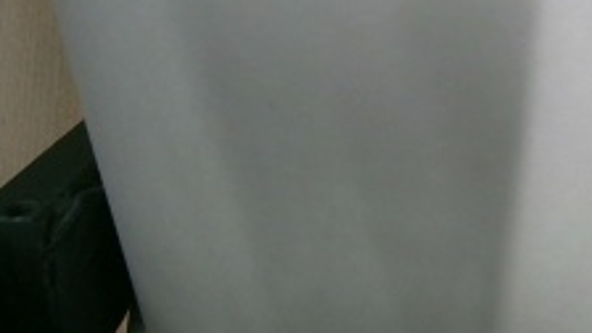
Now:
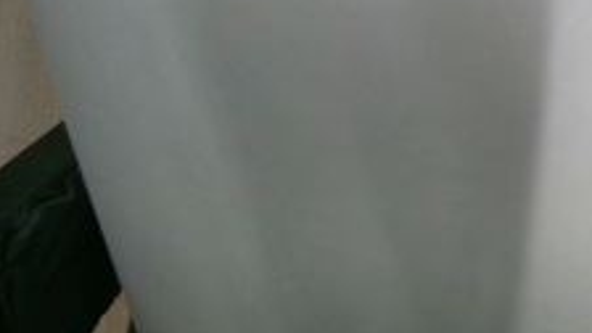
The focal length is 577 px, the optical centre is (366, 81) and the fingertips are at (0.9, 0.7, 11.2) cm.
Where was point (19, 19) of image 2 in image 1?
[10, 8]
